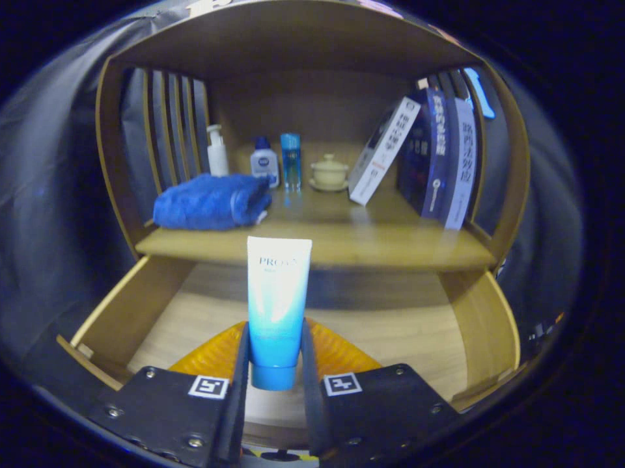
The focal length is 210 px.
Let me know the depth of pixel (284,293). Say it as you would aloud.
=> twelve centimetres
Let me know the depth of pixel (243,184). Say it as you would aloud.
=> twenty-nine centimetres
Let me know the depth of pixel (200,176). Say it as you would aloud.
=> thirty-five centimetres
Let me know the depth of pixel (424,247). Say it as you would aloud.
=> twenty-six centimetres
